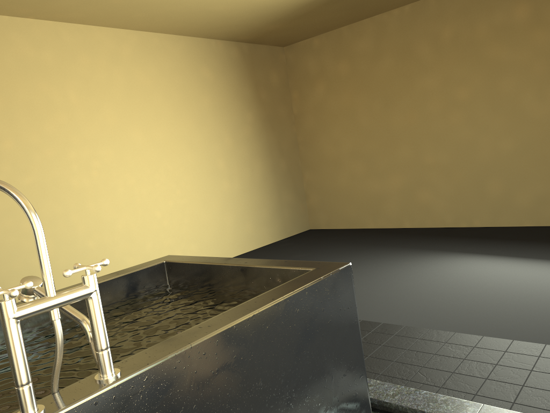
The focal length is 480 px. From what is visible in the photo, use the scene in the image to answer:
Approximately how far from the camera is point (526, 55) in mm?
4866

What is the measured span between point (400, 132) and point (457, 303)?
310cm

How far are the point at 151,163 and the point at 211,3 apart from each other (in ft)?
5.65

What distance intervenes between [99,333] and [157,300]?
101 cm

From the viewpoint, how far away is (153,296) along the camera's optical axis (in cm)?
208

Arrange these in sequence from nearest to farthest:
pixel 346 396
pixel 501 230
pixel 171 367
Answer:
pixel 171 367 → pixel 346 396 → pixel 501 230

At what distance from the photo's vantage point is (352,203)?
6.51 m

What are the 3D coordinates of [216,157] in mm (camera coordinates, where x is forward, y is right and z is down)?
(5735, -708, -505)

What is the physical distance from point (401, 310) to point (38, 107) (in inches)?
136

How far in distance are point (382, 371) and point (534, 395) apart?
69 cm

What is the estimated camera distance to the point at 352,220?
6560mm

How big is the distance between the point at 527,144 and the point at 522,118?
28 centimetres

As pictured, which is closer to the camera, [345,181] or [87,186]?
[87,186]

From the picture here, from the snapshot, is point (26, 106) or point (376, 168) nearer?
point (26, 106)

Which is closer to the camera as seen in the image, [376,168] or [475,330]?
[475,330]

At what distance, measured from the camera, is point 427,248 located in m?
4.85

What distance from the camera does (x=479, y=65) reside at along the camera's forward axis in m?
5.17

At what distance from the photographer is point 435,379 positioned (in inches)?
89.0

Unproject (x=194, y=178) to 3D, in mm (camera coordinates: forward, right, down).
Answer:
(5469, -922, -241)

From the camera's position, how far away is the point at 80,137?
4.47 metres

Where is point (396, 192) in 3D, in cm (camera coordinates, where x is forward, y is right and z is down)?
(606, 155, -8)

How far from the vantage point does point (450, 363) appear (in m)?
2.39

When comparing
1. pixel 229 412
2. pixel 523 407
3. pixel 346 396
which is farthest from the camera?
pixel 523 407
